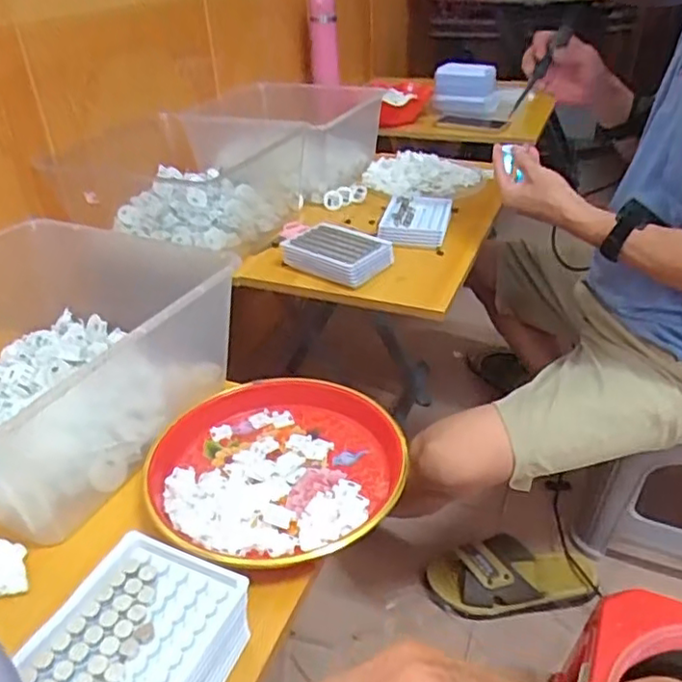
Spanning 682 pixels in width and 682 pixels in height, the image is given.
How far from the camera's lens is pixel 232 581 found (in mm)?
399

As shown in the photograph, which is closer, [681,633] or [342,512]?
[342,512]

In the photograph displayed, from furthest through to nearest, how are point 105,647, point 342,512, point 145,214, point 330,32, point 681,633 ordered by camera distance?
point 330,32
point 145,214
point 681,633
point 342,512
point 105,647

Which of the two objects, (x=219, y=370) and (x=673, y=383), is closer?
(x=219, y=370)

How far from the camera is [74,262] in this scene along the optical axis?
68.7cm

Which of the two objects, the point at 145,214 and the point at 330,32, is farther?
the point at 330,32

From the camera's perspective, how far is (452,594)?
3.204 feet

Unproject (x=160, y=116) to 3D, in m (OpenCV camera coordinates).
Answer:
(-0.295, -0.367, 1.018)

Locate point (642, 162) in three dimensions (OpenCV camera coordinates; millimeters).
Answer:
(406, -241, 839)

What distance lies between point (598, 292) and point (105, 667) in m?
0.79

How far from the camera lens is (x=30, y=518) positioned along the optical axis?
1.607ft

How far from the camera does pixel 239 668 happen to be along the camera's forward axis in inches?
17.28

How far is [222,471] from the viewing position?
0.55 m

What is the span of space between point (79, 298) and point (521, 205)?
0.58 metres

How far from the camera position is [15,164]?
83.3cm

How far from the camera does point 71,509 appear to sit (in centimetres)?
53.0

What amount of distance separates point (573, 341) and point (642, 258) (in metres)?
0.35

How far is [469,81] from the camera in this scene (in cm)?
135.0

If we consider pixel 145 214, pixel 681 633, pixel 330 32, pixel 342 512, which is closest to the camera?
pixel 342 512

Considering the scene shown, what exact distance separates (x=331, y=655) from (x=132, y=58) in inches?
37.09

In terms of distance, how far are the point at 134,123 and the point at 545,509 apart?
3.181 feet

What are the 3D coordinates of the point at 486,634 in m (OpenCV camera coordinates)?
(0.225, 0.453, 0.964)

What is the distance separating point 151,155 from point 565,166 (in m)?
1.68
